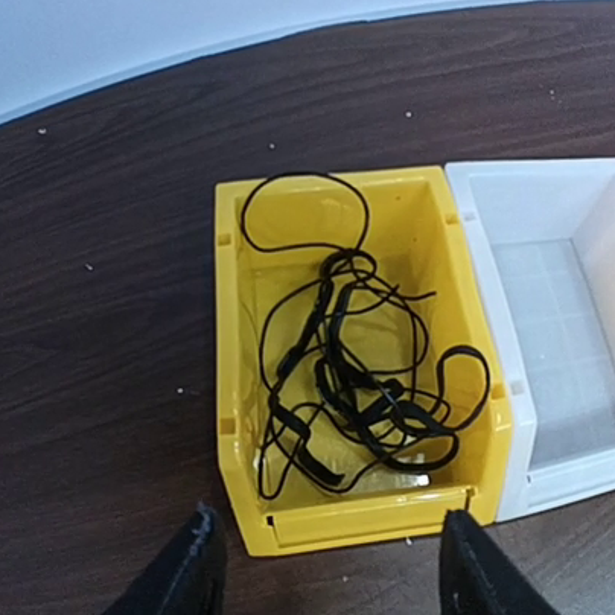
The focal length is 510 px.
In this image, the white bin seen at <609, 375> sits on the gripper's right.
The sideways correction needed to align the end effector with the yellow plastic bin seen at <416, 239> is 0.047 m right.
The gripper's remaining advance to be level with the white bin seen at <609, 375> is 0.173 m.
Along the tool axis, the yellow plastic bin seen at <416, 239> sits beyond the tool tip by 0.204 m.
